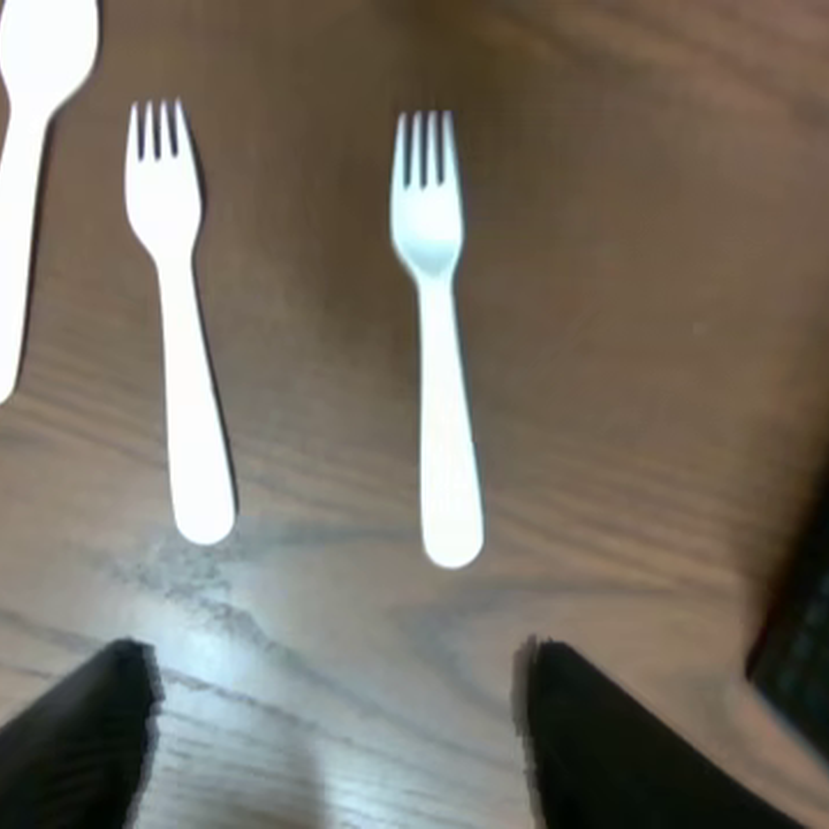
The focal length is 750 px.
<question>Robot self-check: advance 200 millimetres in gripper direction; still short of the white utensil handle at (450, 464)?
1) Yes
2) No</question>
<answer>2</answer>
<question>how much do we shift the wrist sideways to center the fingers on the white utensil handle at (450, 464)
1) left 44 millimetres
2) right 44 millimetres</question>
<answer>2</answer>
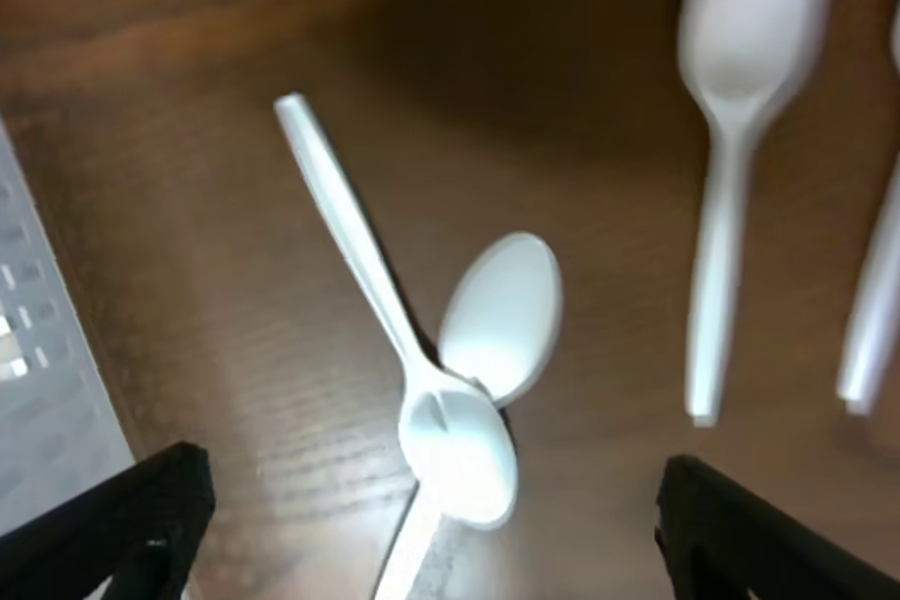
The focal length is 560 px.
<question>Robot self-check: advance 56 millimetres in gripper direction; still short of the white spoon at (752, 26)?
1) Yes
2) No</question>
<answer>1</answer>
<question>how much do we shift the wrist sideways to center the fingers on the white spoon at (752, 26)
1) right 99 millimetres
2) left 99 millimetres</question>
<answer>1</answer>
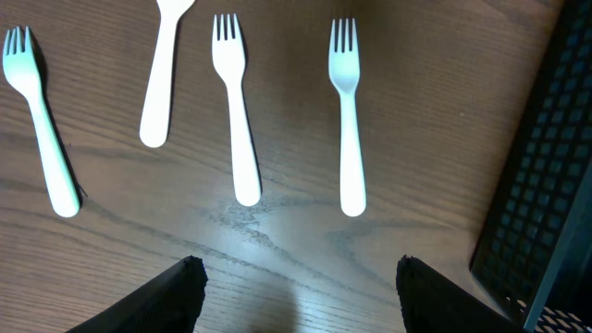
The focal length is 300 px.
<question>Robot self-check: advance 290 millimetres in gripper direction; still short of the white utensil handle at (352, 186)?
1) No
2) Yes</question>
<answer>1</answer>
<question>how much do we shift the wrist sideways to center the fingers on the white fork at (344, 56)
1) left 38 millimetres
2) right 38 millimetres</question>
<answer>2</answer>
